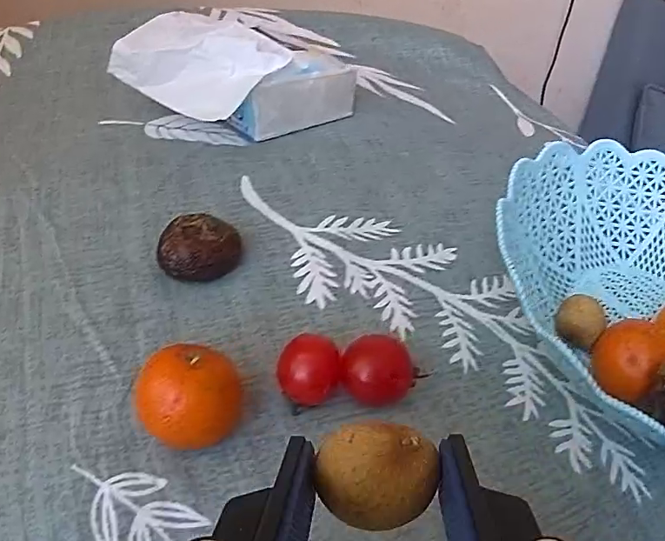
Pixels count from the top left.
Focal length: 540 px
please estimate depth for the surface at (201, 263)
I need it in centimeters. 24.3 cm, roughly.
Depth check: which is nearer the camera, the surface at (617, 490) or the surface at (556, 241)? It looks like the surface at (617, 490) is nearer.
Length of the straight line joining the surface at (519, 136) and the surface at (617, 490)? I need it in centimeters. My estimate is 31.4 cm.
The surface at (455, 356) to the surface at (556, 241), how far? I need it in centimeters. Roughly 10.6 cm in a straight line.
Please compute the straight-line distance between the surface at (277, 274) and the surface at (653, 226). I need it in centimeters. Roughly 23.8 cm in a straight line.
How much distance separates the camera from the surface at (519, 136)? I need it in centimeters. I'd say 42.3 cm.
